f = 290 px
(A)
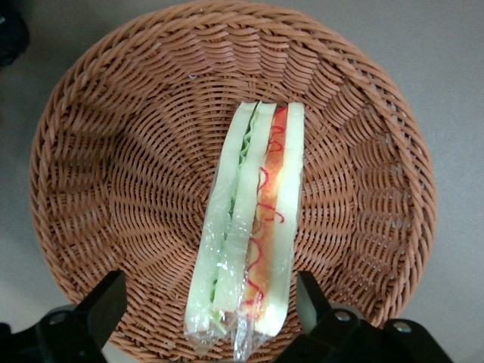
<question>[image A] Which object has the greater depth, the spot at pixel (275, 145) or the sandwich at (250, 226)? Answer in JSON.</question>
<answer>{"result": "spot at pixel (275, 145)"}</answer>
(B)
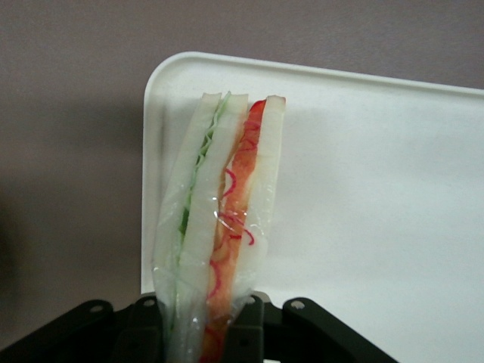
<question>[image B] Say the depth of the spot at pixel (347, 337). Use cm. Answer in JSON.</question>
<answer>{"result_cm": 9.5}</answer>
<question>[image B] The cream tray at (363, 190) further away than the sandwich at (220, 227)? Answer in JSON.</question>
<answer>{"result": true}</answer>
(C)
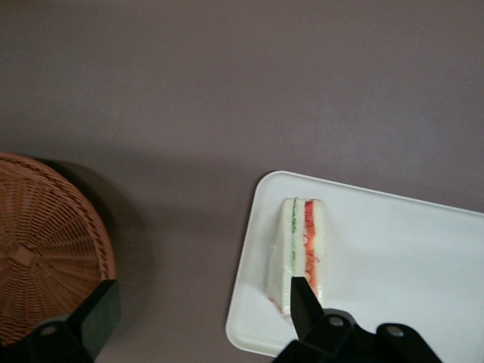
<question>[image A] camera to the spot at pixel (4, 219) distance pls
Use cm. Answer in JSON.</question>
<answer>{"result_cm": 29.8}</answer>
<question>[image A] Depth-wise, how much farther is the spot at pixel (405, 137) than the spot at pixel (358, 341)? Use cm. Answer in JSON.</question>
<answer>{"result_cm": 7.9}</answer>
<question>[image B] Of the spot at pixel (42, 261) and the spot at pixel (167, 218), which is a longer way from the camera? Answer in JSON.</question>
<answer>{"result": "spot at pixel (42, 261)"}</answer>
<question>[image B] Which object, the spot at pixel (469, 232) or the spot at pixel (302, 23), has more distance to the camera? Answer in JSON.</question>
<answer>{"result": "spot at pixel (469, 232)"}</answer>
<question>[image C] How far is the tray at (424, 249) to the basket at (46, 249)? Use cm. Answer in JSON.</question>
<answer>{"result_cm": 52.1}</answer>
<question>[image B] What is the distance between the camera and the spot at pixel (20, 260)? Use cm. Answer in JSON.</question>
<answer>{"result_cm": 25.8}</answer>
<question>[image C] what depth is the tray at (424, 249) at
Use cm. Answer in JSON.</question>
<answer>{"result_cm": 39.3}</answer>
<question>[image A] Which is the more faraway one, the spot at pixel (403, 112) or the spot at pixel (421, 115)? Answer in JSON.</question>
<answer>{"result": "spot at pixel (421, 115)"}</answer>
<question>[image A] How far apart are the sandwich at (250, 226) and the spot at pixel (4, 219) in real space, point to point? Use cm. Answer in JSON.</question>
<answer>{"result_cm": 28.5}</answer>
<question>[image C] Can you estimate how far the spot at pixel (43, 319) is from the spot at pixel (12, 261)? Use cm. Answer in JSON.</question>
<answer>{"result_cm": 9.5}</answer>
